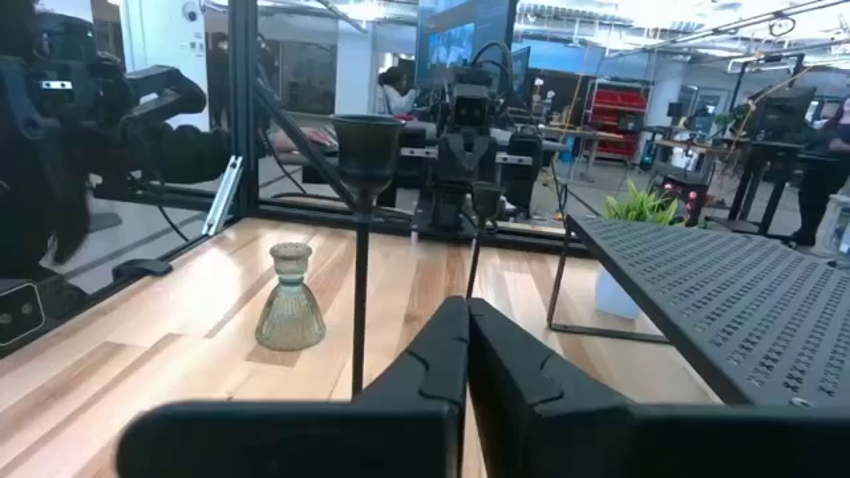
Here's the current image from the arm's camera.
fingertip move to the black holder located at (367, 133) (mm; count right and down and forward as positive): (-34, -35, +85)
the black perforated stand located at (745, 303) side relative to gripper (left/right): right
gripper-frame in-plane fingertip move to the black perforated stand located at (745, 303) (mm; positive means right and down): (+199, +81)
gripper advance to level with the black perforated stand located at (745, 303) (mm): 155
